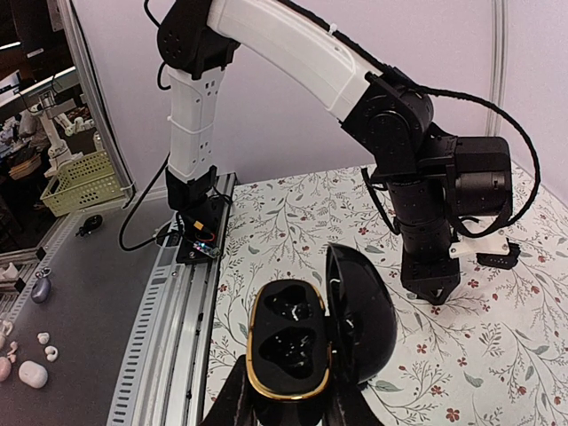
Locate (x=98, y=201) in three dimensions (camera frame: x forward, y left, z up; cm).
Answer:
(76.3, 53.8, 3.0)

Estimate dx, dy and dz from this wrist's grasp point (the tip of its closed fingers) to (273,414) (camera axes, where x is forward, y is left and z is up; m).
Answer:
(-0.025, 0.004, -0.001)

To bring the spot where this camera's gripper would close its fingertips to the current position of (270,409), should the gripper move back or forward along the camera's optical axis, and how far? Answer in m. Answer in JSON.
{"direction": "back", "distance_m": 0.026}

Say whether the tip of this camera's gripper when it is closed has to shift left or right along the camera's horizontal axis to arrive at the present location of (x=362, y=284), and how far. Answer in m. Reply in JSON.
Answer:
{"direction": "right", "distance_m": 0.022}

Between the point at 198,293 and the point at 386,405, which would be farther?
the point at 198,293

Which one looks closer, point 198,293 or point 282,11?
point 282,11

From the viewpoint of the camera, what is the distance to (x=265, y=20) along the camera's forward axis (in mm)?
240

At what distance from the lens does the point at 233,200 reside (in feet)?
2.16

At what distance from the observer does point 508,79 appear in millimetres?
583

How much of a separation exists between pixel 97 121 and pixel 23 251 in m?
0.41

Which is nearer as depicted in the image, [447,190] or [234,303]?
[447,190]

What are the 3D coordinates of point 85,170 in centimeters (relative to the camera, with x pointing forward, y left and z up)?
(91.2, 71.0, 14.4)

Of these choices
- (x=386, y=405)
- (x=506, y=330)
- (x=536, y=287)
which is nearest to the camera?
(x=386, y=405)

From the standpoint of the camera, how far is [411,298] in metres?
0.38

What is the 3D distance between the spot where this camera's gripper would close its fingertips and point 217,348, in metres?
0.31

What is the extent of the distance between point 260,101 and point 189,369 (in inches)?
22.14

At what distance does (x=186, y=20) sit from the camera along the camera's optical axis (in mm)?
267

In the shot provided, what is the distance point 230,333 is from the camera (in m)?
0.38

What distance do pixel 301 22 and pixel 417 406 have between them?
1.311 feet

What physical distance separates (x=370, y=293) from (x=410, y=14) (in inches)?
27.86

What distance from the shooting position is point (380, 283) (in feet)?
0.29

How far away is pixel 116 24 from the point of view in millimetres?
514

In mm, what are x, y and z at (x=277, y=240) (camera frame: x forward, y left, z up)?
(526, 13, -50)

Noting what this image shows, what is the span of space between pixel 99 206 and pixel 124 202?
0.325ft

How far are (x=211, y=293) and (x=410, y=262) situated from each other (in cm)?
29.3

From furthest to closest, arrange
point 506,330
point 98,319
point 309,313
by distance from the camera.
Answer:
point 98,319 → point 506,330 → point 309,313

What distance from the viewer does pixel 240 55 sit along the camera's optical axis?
23.50 inches
